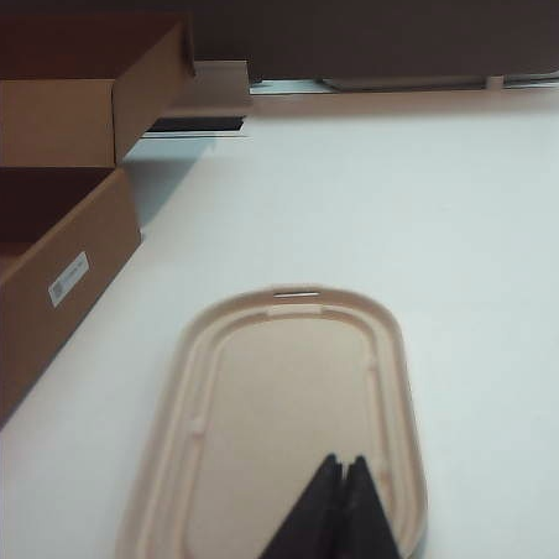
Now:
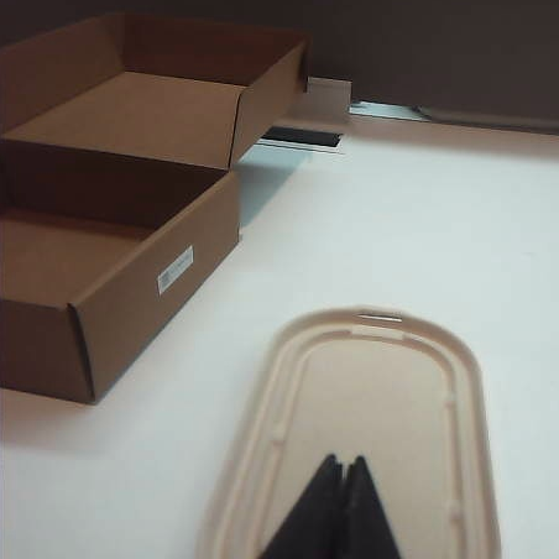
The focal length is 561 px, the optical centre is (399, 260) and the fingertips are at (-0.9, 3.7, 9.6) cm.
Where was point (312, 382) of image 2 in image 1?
[229, 370]
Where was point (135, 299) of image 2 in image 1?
[25, 316]
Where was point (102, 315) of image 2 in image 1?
out of view
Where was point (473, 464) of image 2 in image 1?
[398, 421]
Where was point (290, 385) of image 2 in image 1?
[206, 376]
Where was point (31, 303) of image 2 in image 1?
out of view
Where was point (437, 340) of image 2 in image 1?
[356, 307]
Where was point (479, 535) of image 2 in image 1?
[408, 487]
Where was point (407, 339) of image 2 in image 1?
[326, 311]
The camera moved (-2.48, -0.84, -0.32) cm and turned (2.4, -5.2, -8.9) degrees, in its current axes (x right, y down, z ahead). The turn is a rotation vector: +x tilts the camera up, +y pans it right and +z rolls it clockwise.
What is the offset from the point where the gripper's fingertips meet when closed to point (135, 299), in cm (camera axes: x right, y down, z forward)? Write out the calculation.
Match in image 1: (25, 316)
Lens distortion: small
With the camera's turn undone = (25, 316) rotated by (-2.4, 5.2, 8.9) degrees = (88, 284)
Shift in x = 88 - 135 = -47 px
Pixels from centre = 88 - 399 = -311 px
Depth = (focal length * move right - pixels from centre * move ahead) / shift = (561 * (-2.48) - (-311) * (-0.32)) / (-47) = (-1391.28 - 99.52) / (-47) = -1490.8 / (-47) = 31.7 cm
Right of the camera = (x - centre x) * depth / focal length = (135 - 399) * 31.7 / 561 = -14.9 cm
Down from the camera = (y - centre y) * depth / focal length = (299 - 260) * 31.7 / 561 = 2.2 cm
From the fingertips = (right, down, depth) - fingertips = (-14.9, 2.2, 31.7) - (-0.9, 3.7, 9.6) = (-14.0, -1.5, 22.1) cm
If I closed now, would that point be between the fingertips? no
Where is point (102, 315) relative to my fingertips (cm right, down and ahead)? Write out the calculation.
Match in image 1: out of view, so can't triangulate
Estimated depth ~ 28.6 cm
Right of the camera = (x - centre x) * depth / focal length = (102 - 399) * 28.6 / 561 = -15.1 cm
Down from the camera = (y - centre y) * depth / focal length = (315 - 260) * 28.6 / 561 = 2.8 cm
From the fingertips = (right, down, depth) - fingertips = (-15.1, 2.8, 28.6) - (-0.9, 3.7, 9.6) = (-14.2, -0.9, 19.0) cm
If I closed now, would that point be between the fingertips? no
